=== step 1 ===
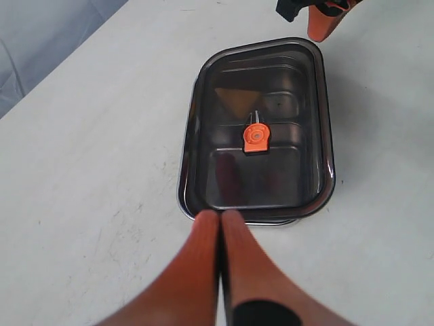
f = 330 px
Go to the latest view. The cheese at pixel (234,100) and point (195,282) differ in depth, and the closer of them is point (195,282).
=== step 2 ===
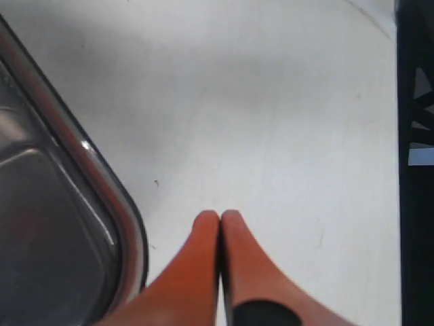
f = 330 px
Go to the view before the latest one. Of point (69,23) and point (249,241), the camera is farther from point (69,23).
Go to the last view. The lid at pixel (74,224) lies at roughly 19.2 centimetres from the camera.
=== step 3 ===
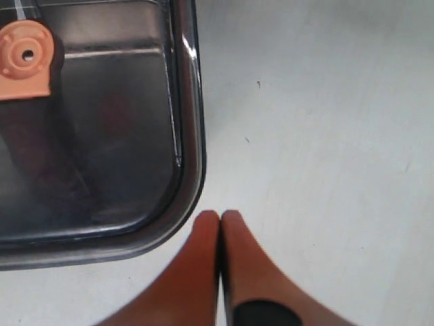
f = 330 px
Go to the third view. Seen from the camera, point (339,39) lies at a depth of 23.0 centimetres.
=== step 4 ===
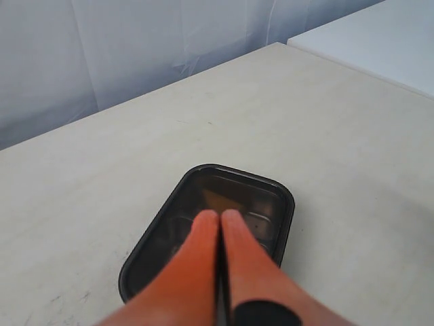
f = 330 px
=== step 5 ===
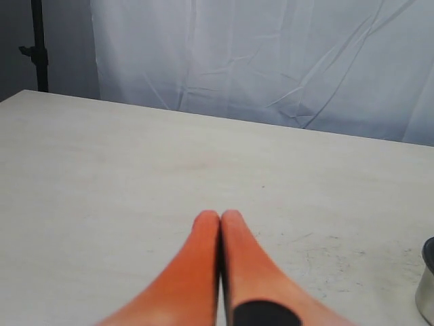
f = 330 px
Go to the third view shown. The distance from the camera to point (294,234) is 21.8 centimetres.
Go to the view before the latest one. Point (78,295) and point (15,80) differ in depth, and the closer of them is point (78,295).
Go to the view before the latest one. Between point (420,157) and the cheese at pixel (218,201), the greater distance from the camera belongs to point (420,157).
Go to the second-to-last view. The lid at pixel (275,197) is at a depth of 46.7 centimetres.
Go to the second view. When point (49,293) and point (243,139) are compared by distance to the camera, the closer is point (49,293).
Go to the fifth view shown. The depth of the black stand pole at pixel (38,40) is 70.3 centimetres.
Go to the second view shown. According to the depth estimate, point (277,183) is 22.7 centimetres from the camera.
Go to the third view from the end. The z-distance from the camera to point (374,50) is 23.0 centimetres.
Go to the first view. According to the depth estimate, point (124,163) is 49.1 centimetres from the camera.
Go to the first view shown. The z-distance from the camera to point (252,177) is 42.4 centimetres.
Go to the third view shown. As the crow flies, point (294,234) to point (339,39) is 13.5 centimetres.
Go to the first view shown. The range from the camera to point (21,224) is 48.7 centimetres.
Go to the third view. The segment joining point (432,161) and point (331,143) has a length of 6.8 centimetres.
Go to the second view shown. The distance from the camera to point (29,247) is 18.5 centimetres.
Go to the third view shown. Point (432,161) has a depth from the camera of 22.4 centimetres.
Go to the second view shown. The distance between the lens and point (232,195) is 21.9 centimetres.
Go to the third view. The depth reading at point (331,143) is 22.4 centimetres.
